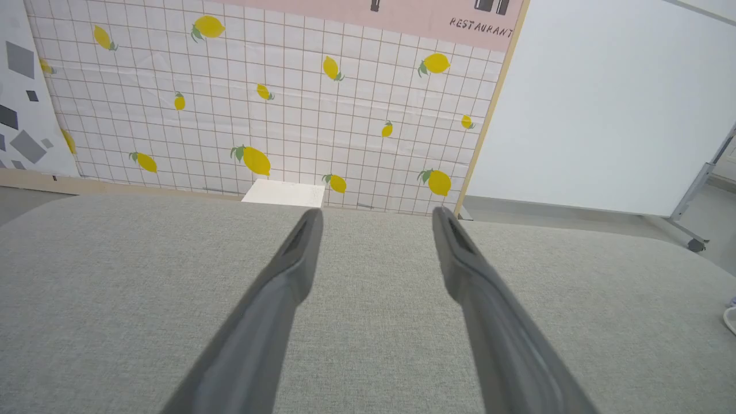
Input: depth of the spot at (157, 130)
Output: 79.2 centimetres
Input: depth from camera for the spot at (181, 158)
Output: 84.0 centimetres
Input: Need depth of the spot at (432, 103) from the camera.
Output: 79.3 centimetres
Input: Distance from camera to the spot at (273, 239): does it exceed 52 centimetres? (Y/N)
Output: N
